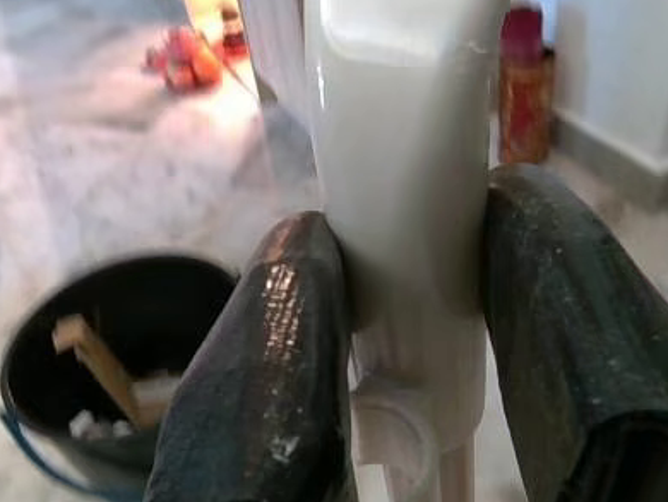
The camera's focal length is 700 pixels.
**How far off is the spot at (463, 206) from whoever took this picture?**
about 3.3 inches

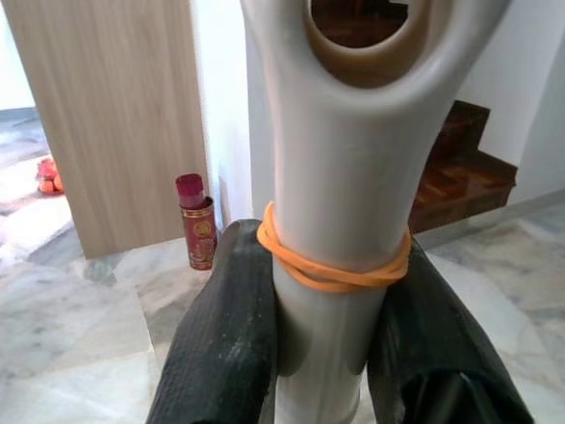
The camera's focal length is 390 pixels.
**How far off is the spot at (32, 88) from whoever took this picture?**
about 40.4 inches

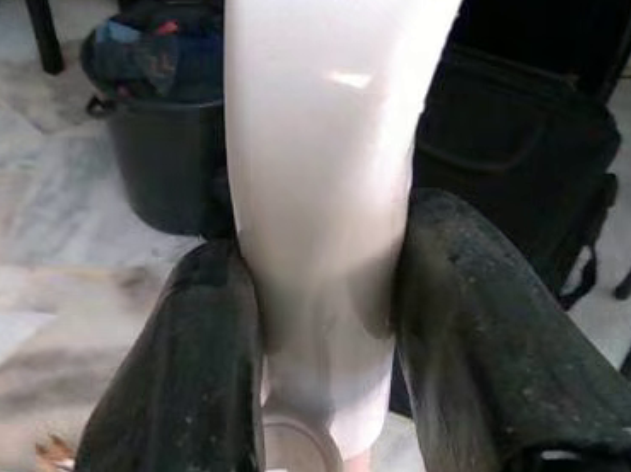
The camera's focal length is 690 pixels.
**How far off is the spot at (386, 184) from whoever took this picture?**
about 3.1 inches

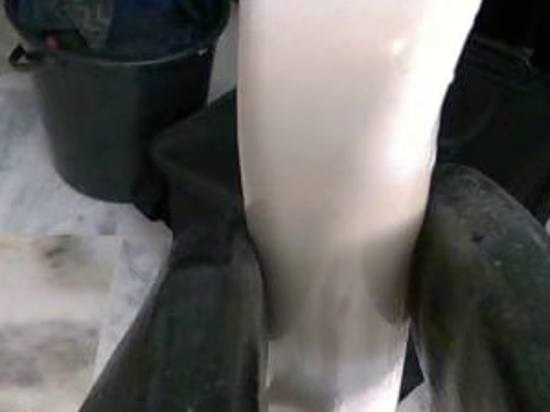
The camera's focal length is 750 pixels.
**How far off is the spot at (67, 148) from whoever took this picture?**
about 39.8 inches

